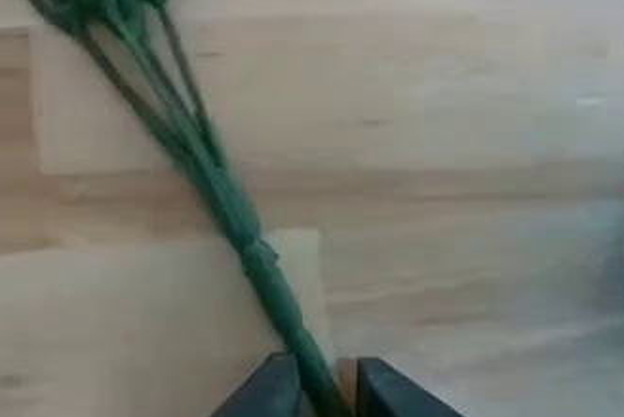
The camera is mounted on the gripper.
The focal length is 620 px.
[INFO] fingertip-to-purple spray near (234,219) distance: 35 mm
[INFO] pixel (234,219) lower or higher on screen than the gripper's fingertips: higher
